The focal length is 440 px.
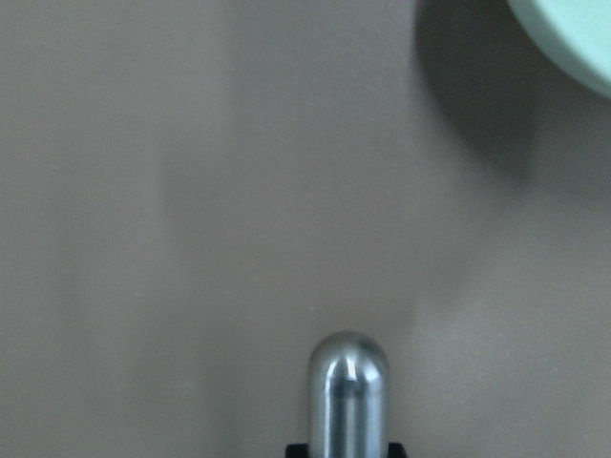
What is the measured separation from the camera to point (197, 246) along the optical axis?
0.793 feet

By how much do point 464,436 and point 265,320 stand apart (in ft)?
0.396

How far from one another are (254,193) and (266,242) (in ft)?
0.089

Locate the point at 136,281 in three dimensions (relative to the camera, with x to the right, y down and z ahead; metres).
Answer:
(-0.096, 0.031, 0.250)

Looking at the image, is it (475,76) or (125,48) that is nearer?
(475,76)

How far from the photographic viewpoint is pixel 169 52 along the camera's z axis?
0.230 meters

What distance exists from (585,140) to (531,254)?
58mm

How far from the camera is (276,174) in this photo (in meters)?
0.230

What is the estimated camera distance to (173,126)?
0.235m

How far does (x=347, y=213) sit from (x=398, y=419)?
0.113 metres

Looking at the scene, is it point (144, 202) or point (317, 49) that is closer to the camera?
point (317, 49)

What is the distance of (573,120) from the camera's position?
0.668 ft

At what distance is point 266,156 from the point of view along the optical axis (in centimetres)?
22.9

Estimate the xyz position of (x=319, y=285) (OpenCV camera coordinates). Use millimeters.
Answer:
(7, 31, 233)

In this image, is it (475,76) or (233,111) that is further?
(233,111)

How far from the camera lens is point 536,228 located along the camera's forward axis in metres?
0.212

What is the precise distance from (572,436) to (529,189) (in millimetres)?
128

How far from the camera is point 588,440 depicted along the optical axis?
22.1 centimetres

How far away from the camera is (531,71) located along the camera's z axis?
0.669 ft

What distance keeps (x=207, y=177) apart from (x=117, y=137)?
0.181ft

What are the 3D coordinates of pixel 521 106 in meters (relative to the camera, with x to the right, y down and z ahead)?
(0.101, -0.057, 0.206)
